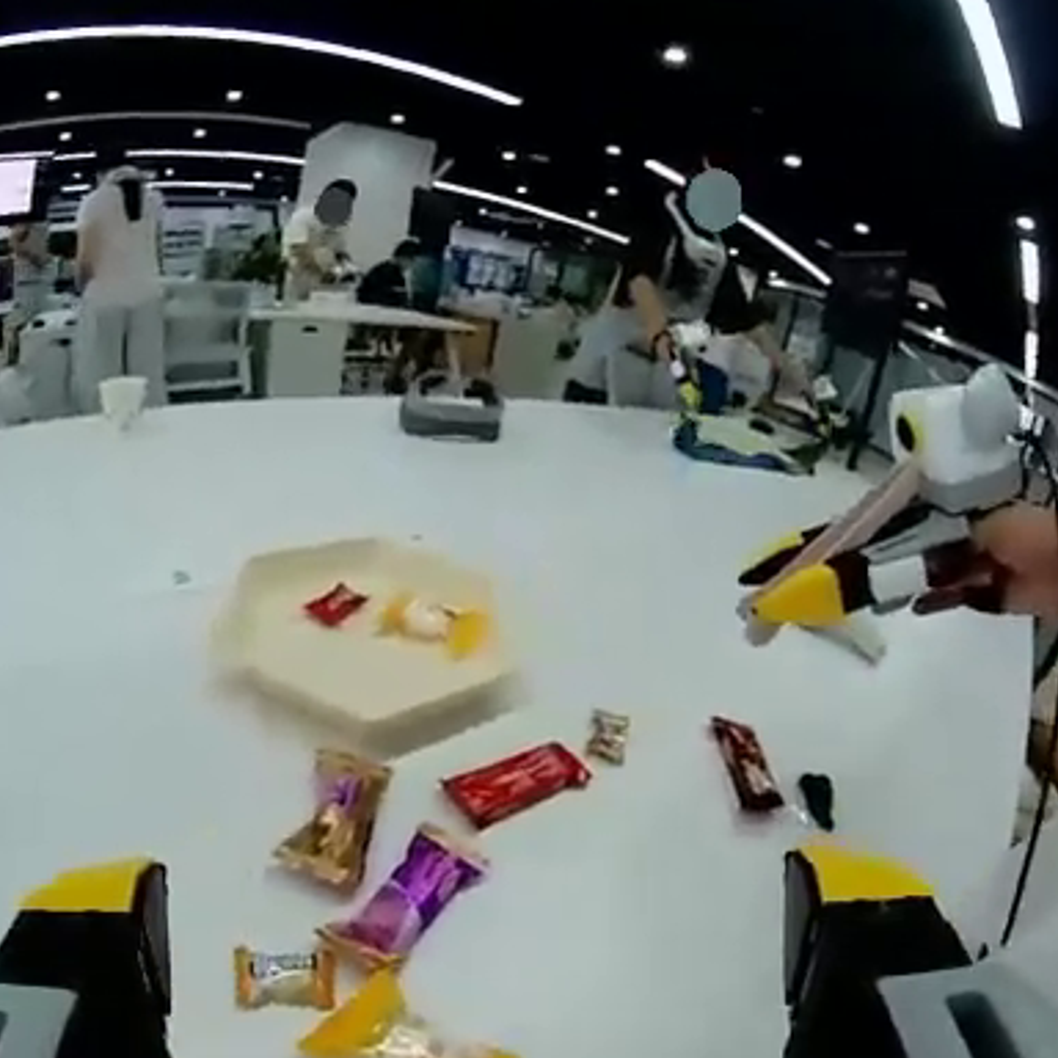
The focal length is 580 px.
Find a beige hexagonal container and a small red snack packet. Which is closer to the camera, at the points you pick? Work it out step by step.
Beige hexagonal container: at (359, 665), depth ≈ 38.5 cm
Small red snack packet: at (489, 794), depth ≈ 29.6 cm
Compare the depths: 29.6 < 38.5
Closer: small red snack packet
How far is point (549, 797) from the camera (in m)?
0.316
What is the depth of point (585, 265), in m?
5.074
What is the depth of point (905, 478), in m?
0.251
